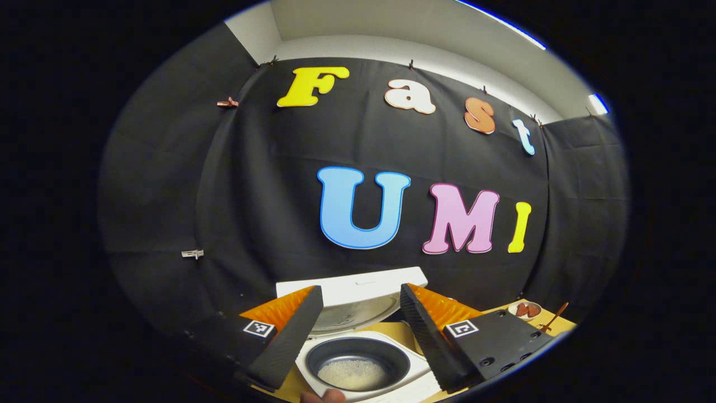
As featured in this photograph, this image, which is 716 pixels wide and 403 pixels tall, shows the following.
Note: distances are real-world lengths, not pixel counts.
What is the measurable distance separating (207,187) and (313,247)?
512 mm

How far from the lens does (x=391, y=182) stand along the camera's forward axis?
62.3 centimetres

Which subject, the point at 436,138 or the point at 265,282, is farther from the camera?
the point at 436,138

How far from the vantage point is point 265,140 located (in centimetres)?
57.6

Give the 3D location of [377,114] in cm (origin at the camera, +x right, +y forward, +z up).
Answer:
(7.3, 63.7, 41.6)

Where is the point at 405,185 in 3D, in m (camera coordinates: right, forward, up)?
(0.164, 0.629, 0.081)

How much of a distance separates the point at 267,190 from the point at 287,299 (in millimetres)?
561

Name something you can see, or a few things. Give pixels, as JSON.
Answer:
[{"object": "white rice cooker", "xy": [366, 386]}, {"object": "light wooden worktop", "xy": [562, 324]}, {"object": "dark round inner pot", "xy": [355, 361]}]

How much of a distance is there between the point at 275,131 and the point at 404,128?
512 millimetres

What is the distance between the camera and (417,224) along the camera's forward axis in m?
0.626

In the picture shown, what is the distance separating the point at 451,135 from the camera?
0.664 m

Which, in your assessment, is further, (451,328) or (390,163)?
(390,163)

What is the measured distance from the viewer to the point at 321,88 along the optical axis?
0.610 meters

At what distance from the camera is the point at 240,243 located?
1.830 ft

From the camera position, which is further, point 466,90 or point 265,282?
point 466,90

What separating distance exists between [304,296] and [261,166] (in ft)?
1.995

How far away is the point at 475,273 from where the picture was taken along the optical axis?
57.1cm

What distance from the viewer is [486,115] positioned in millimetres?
685
